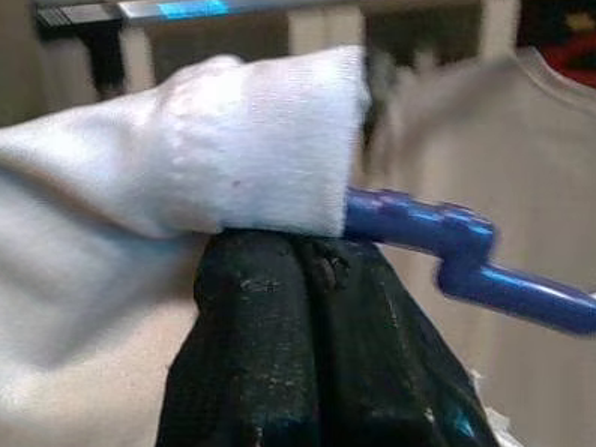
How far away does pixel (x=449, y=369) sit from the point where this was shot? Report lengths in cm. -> Pixel (x=449, y=369) sits about 6.8cm away.
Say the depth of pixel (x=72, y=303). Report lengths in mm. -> It's roughly 105mm from the lens.
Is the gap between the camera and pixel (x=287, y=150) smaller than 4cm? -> Nope.
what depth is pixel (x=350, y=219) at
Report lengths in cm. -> Around 8.7cm.
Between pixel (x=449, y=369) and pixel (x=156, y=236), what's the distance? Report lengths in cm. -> About 5.0cm, straight-line.
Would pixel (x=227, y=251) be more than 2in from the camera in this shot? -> Yep.
